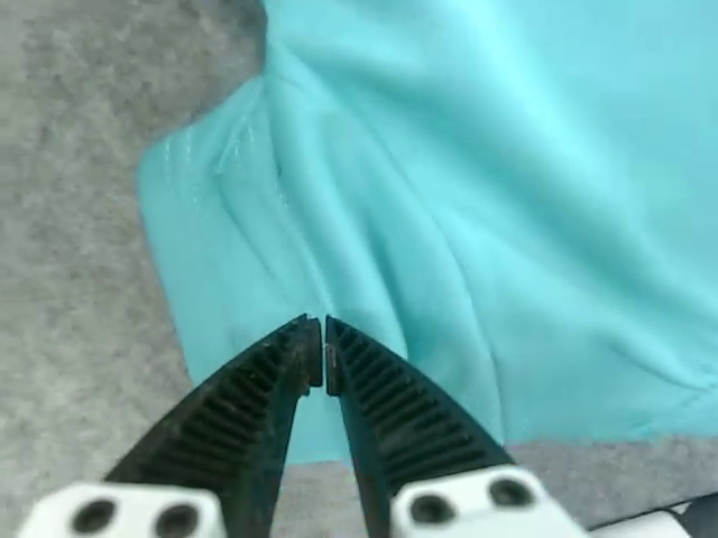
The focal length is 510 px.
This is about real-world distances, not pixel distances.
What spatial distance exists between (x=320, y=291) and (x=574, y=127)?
0.079 metres

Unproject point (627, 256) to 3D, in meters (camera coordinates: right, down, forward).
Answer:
(0.075, -0.002, 0.139)

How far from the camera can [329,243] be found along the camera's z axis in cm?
13.9

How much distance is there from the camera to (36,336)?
0.513 feet

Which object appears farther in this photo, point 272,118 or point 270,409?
point 272,118

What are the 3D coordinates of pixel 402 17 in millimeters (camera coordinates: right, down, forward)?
(12, -57, 119)

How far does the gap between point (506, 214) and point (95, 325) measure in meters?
0.125

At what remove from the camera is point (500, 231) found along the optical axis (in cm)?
14.0

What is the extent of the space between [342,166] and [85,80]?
0.068m

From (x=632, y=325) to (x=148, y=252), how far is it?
0.460 ft

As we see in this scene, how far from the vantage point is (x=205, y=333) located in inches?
6.05

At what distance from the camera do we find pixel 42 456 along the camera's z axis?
17.6 cm

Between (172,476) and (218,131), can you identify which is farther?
(218,131)

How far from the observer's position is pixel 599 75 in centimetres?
12.8

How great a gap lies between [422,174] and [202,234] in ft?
0.208

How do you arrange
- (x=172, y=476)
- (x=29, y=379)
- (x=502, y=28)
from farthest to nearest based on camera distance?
(x=29, y=379), (x=502, y=28), (x=172, y=476)

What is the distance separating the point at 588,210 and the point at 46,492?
0.202m

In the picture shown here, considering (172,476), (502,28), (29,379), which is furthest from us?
(29,379)

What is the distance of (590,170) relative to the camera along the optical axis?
0.432 ft

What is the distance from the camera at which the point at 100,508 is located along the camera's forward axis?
7.4cm

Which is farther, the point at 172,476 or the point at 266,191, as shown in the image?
the point at 266,191

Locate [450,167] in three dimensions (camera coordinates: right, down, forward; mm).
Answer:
(26, -25, 135)

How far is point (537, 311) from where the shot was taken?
0.476 feet
